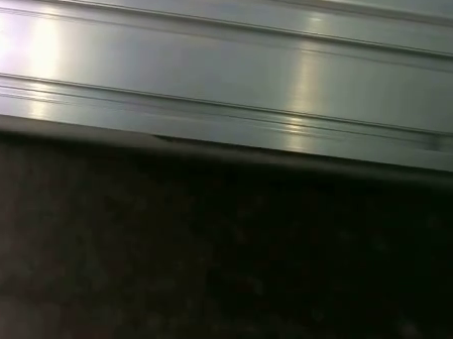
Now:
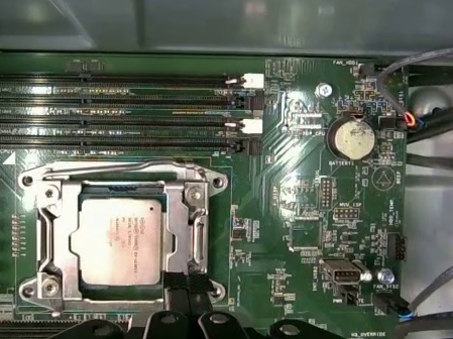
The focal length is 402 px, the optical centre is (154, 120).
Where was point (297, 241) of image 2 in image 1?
out of view
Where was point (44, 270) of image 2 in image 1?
out of view
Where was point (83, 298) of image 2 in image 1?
out of view
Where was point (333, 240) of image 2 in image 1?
out of view
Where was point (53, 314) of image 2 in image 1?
out of view
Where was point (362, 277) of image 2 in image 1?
out of view
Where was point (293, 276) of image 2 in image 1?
out of view
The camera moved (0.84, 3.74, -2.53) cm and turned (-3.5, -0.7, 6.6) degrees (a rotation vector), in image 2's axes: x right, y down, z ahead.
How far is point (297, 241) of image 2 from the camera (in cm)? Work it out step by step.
In image 1: out of view, so can't triangulate
Depth by eye ≈ 20.1 cm
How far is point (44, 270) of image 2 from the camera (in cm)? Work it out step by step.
In image 1: out of view, so can't triangulate
Depth by eye ≈ 19.4 cm
